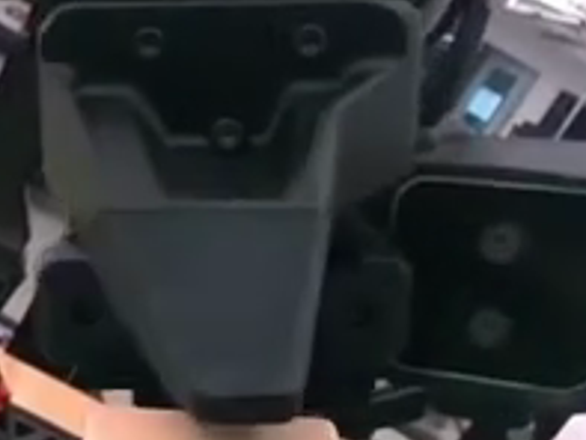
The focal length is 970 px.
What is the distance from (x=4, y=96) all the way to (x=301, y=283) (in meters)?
0.46

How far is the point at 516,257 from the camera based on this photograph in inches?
7.91

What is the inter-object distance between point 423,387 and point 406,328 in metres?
0.02

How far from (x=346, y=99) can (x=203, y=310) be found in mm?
53

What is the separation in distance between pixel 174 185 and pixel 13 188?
0.44 metres

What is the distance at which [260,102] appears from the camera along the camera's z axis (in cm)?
15.6

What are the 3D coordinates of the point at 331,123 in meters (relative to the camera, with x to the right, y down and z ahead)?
(0.005, -0.014, 0.149)

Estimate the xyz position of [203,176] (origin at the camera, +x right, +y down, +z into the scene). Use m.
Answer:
(-0.013, -0.006, 0.141)

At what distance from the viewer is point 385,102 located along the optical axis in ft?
0.52

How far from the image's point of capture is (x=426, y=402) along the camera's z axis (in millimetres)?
212

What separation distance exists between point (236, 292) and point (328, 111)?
4.5 cm

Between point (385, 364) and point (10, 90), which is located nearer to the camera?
point (385, 364)

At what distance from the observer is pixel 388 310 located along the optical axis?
0.19 metres

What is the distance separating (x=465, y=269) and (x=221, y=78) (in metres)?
0.07

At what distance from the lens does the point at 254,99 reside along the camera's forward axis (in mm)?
155

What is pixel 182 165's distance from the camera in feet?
0.48

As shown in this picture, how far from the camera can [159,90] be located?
0.15 metres

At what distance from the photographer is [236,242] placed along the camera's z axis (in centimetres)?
12.2

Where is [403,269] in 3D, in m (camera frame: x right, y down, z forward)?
(0.020, 0.010, 0.192)
